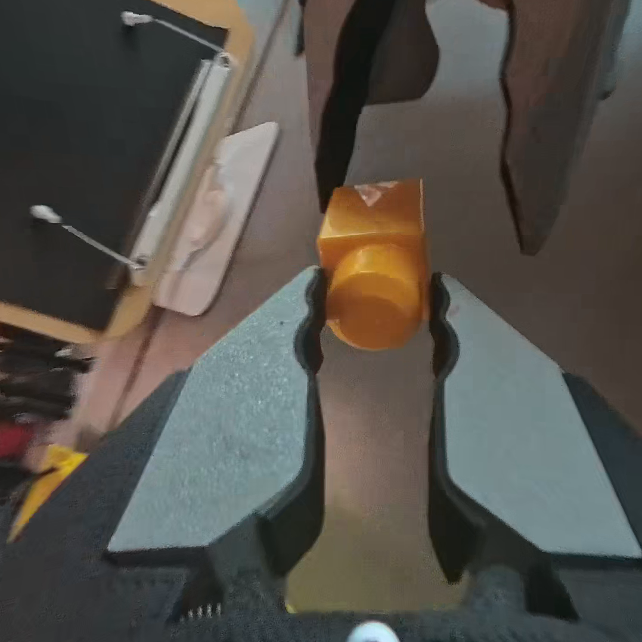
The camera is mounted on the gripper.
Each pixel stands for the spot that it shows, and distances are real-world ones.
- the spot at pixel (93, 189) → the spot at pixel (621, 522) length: 448 mm
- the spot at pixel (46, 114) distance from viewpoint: 428 mm
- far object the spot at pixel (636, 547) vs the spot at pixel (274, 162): The spot at pixel (274, 162)
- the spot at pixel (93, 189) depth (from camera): 425 mm
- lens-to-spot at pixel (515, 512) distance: 65 mm
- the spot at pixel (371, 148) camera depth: 378 mm
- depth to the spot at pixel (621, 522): 62 mm
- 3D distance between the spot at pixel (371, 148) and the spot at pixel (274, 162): 156 mm
